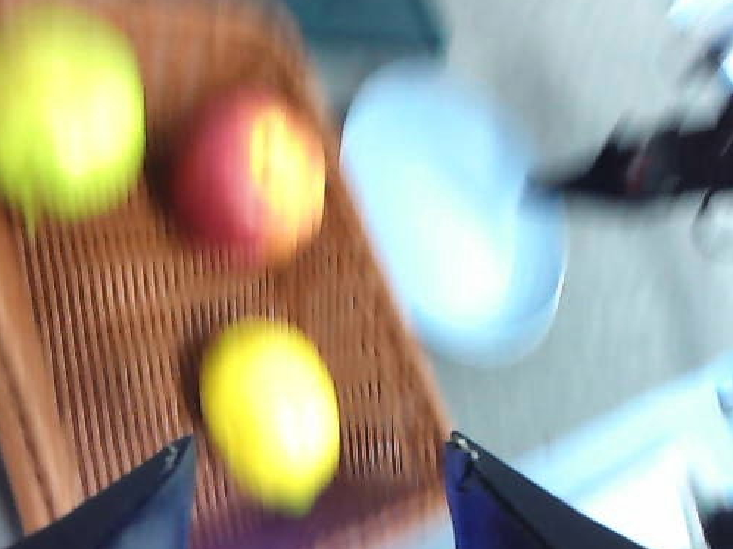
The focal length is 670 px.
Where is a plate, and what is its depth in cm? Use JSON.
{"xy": [458, 233], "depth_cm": 48.4}
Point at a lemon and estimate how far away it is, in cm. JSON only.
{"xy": [270, 414], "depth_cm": 28.4}
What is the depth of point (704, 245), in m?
0.705
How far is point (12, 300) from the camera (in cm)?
25.3
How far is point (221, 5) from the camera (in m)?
0.344
